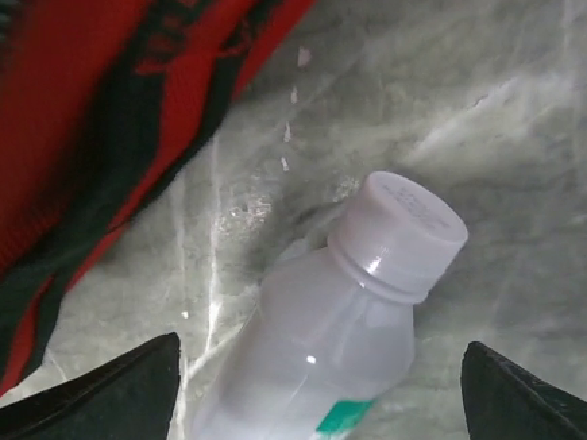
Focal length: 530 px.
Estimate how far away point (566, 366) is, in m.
0.164
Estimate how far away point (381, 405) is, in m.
0.185
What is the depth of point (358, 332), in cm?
12.8
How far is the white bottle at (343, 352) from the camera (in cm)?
13.9
